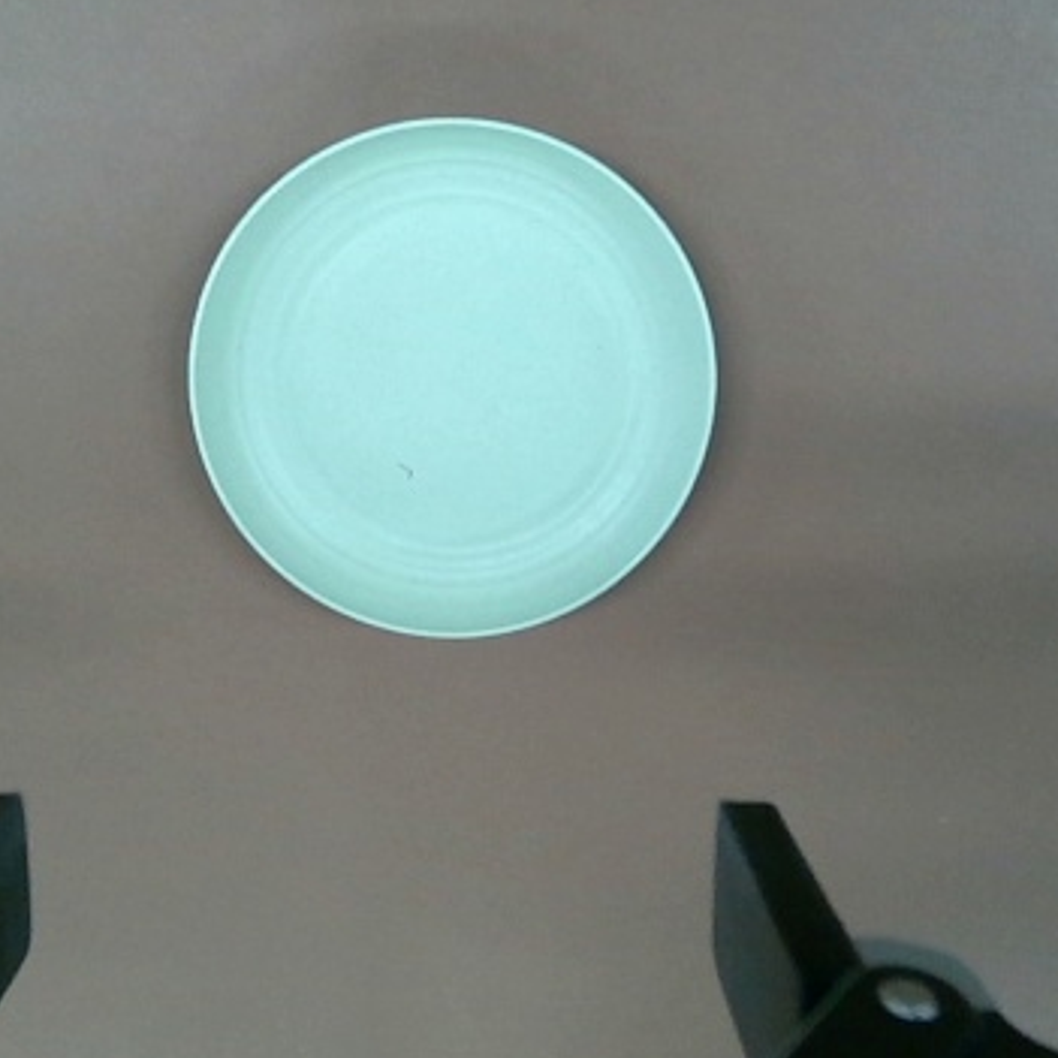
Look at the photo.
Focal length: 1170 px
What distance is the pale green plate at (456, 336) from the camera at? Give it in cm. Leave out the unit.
51.5
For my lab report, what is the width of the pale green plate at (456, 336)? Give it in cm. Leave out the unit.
22.5
